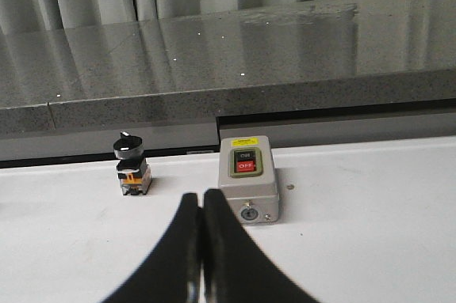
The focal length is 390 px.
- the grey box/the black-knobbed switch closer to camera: The grey box.
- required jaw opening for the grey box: 2.2 inches.
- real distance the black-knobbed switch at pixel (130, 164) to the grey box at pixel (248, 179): 5.7 inches.
